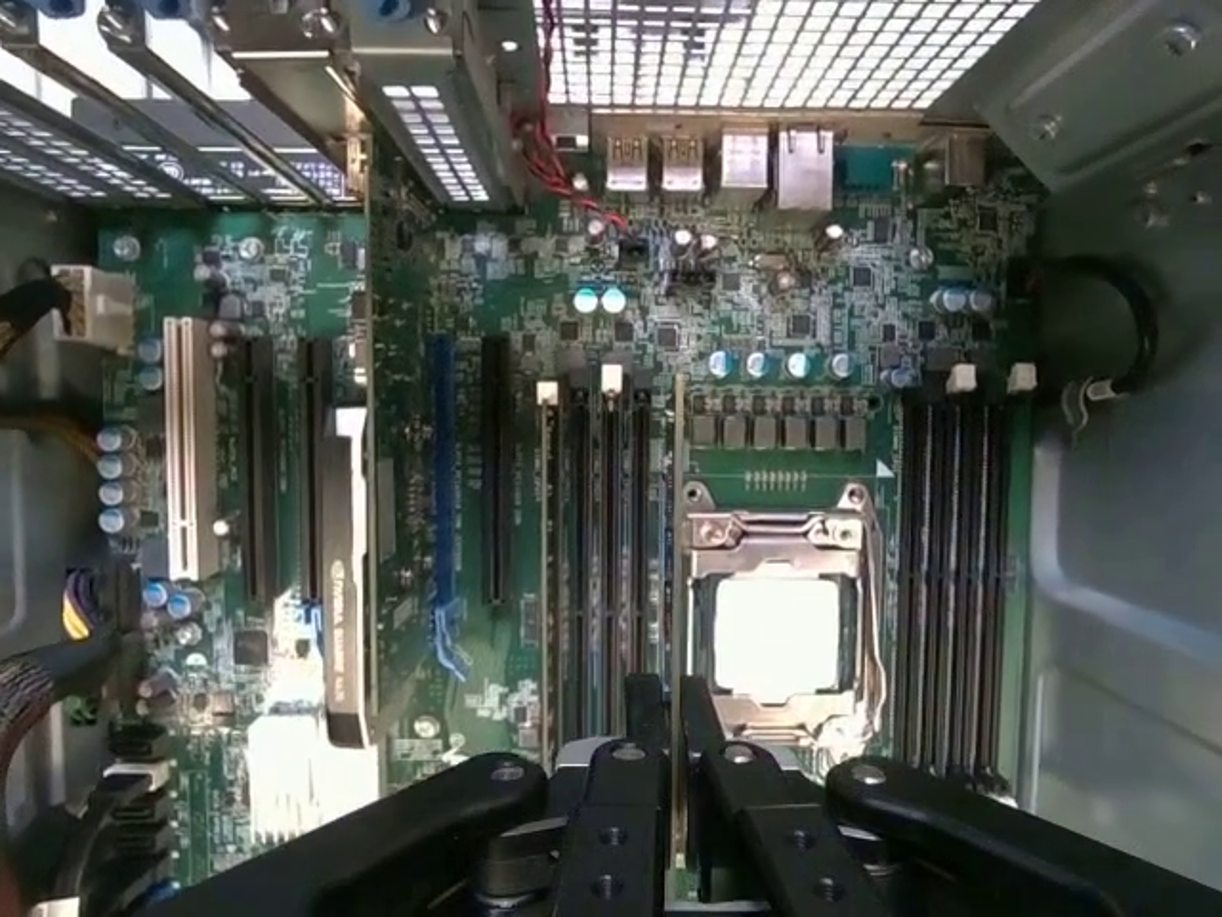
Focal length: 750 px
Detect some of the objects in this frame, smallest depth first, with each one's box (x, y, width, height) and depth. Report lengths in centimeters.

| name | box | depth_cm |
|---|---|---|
| white metal heatsink | [535, 0, 502, 111] | 18.3 |
| black cable | [1048, 254, 111, 141] | 20.7 |
| red wire | [514, 0, 114, 231] | 23.4 |
| black cable | [52, 774, 99, 126] | 24.7 |
| green motherboard | [99, 145, 938, 738] | 25.9 |

